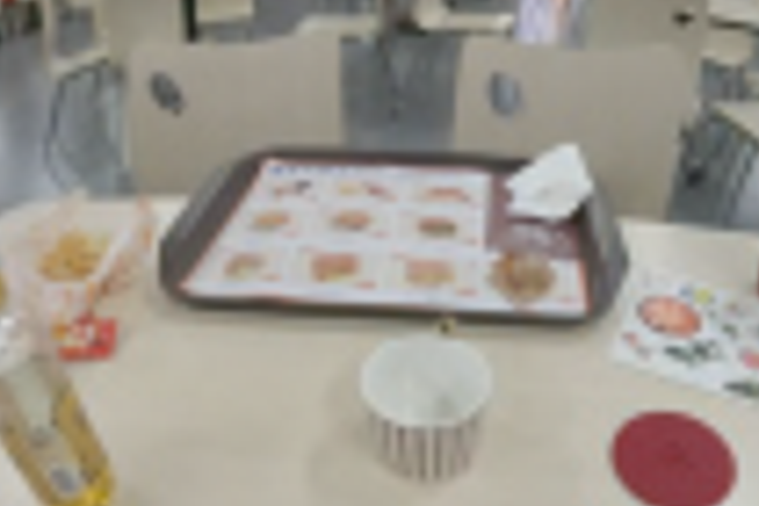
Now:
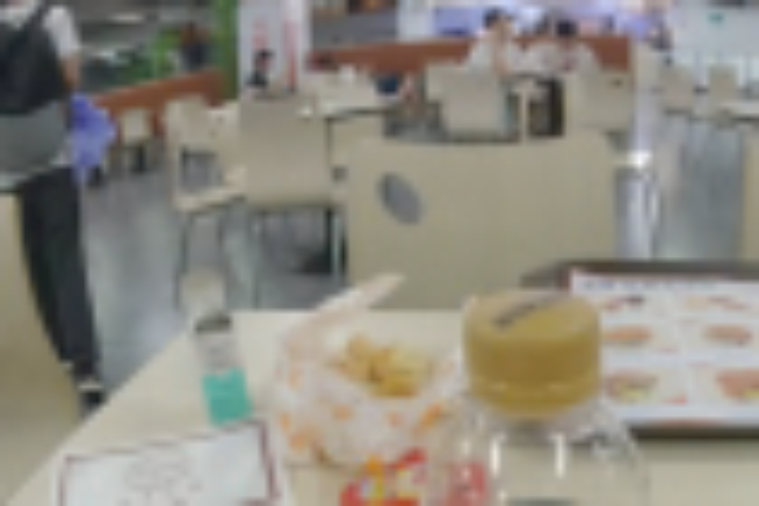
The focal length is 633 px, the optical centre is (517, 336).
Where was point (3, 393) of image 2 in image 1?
out of view
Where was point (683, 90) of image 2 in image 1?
out of view
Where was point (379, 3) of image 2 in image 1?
out of view
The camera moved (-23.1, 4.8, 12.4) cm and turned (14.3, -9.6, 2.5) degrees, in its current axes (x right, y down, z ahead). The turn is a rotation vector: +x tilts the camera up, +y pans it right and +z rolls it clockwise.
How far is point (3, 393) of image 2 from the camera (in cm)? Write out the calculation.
Same point in image 1: out of view, so can't triangulate
Depth by eye ≈ 78.6 cm
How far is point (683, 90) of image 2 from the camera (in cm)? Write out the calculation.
Same point in image 1: out of view, so can't triangulate
Depth by eye ≈ 457.1 cm
